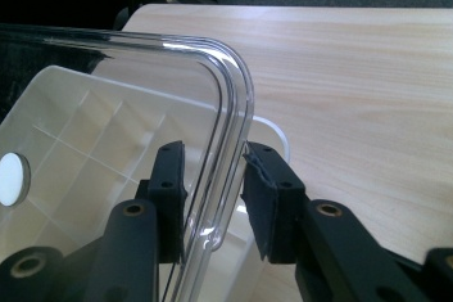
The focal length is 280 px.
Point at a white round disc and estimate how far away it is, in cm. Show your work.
Position in the image: (13, 167)
Edge pixels: (12, 153), (12, 204)
Apparent size = 204 − 153 = 51 px
Physical size ≈ 5.4 cm
Depth = focal length × physical size ÷ apparent size = 280 × 5.4 ÷ 51 = 29.6 cm
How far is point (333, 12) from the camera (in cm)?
27.4
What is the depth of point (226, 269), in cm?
21.0
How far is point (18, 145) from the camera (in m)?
0.301
